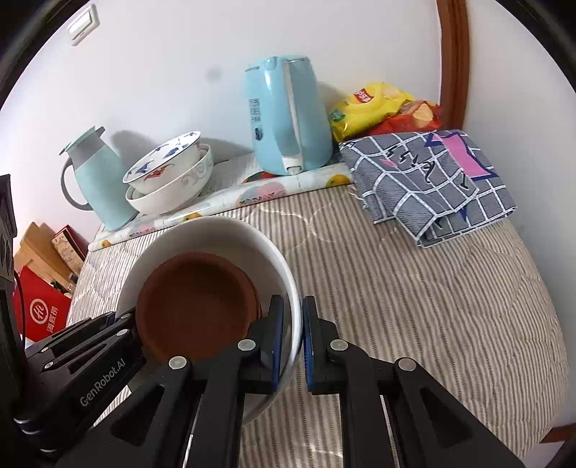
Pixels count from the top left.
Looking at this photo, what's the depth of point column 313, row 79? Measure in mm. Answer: approx. 277 millimetres
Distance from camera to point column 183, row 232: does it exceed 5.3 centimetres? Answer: yes
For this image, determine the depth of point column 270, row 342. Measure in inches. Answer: approx. 3.2 inches
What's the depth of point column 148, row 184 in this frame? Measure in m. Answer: approx. 0.306 metres
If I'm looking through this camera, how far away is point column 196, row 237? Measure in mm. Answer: approx. 137 millimetres
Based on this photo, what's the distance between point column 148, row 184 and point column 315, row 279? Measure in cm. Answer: approx. 30.9 centimetres
